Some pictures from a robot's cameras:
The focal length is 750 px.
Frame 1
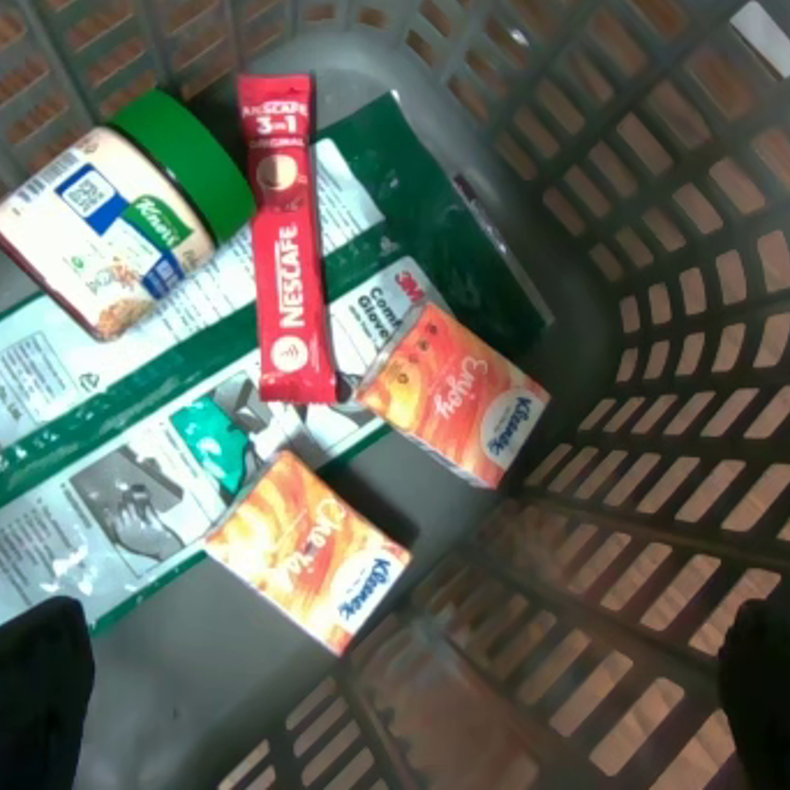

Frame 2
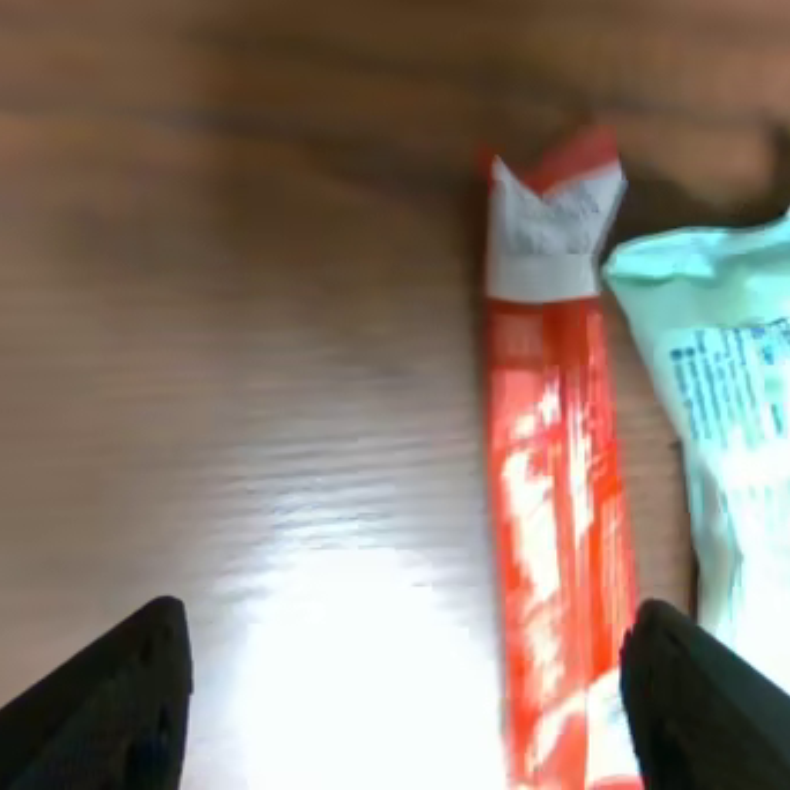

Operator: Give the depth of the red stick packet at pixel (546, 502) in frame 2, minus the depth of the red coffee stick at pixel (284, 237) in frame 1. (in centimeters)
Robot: -19.6cm
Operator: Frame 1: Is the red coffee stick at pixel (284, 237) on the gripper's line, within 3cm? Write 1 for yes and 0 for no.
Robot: 0
